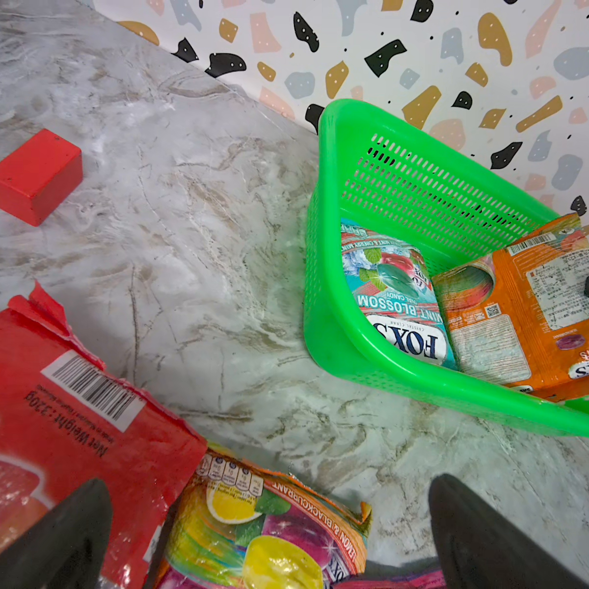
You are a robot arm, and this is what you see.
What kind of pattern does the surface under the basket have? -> Grey and white marbling
How far off is the red candy bag at pixel (17,433) from the hand's fingertips? Report lengths in inches. Reply in plain English. -> roughly 4.3 inches
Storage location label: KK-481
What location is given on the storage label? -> The storage location is KK-481.
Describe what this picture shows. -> A green plastic basket holding two candy bags sits on a marbled surface, with more candy bags and a small red block nearby.
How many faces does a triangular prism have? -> Five faces
how much do i slide the jaws over and up or down so they're lined up on the orange-yellow candy bag at pixel (262,530)
Report lengths in inches. Reply in plain English. -> Roughly 0.1 inches left and 3.7 inches down.
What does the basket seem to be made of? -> The basket seems to be made of plastic.
